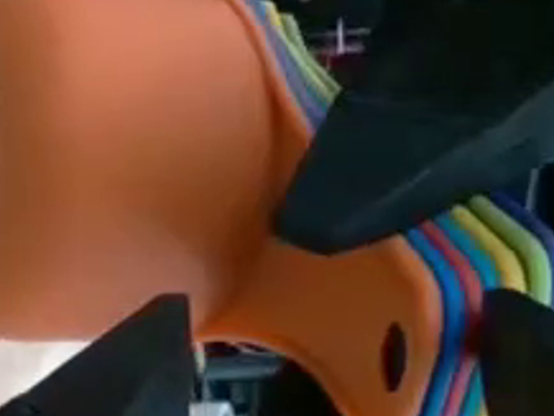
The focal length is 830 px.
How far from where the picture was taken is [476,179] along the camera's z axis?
129 mm

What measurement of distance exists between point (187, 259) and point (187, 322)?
40 millimetres

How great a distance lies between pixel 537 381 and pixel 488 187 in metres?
0.049

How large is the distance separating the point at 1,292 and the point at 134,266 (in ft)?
0.071

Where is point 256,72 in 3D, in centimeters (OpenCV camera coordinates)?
(-0.4, -2.3, 14.0)

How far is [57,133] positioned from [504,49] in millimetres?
79

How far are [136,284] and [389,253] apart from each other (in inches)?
1.66

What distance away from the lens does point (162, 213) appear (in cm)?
13.2

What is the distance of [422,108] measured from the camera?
135 millimetres

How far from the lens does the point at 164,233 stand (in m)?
0.134

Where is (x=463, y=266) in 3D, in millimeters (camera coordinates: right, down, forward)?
(27, 8, 122)

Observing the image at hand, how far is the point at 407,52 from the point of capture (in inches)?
5.98

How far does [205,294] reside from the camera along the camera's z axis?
141mm

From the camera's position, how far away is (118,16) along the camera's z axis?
5.23 inches

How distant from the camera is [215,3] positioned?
5.77 inches

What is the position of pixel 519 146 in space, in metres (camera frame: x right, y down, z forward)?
(0.039, -0.010, 0.133)

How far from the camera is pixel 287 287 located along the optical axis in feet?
0.448

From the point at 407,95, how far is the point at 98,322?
64mm
